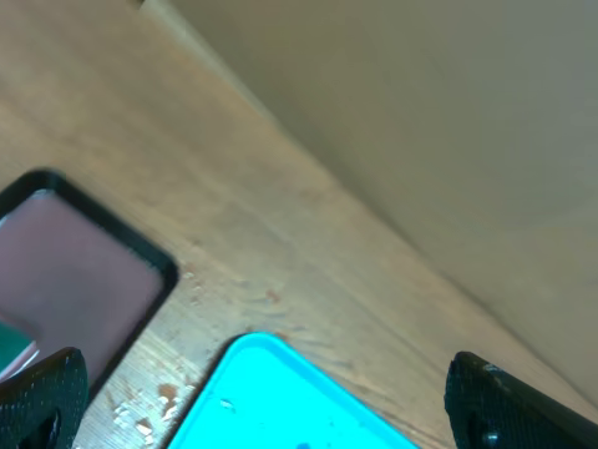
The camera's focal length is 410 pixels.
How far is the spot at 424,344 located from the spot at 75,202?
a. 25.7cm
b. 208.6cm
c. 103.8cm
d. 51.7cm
d
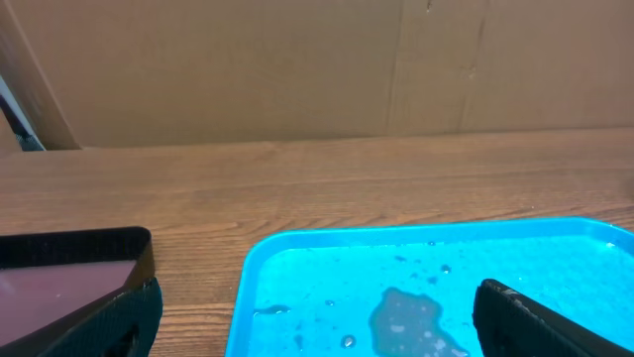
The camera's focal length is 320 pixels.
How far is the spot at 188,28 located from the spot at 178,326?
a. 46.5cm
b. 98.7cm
a
